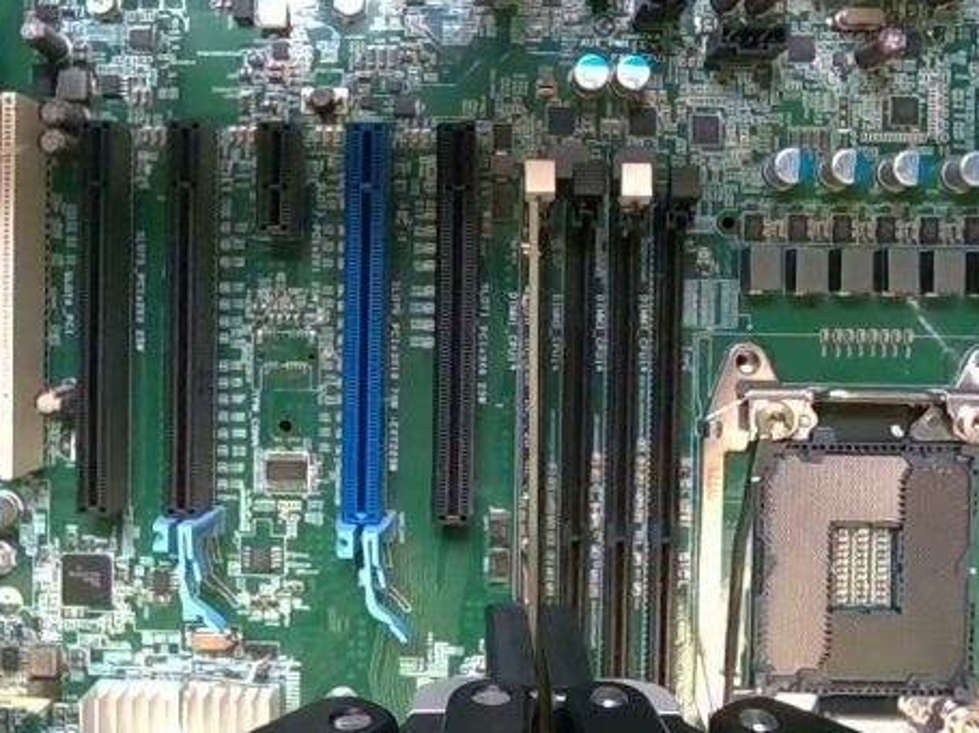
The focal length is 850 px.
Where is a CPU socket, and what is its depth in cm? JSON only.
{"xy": [866, 575], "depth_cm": 19.5}
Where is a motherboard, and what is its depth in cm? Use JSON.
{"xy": [276, 433], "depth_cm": 20.0}
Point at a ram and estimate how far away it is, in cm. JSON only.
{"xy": [532, 415], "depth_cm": 19.4}
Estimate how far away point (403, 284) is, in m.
0.199
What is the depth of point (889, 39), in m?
0.187
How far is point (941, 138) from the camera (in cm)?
19.6
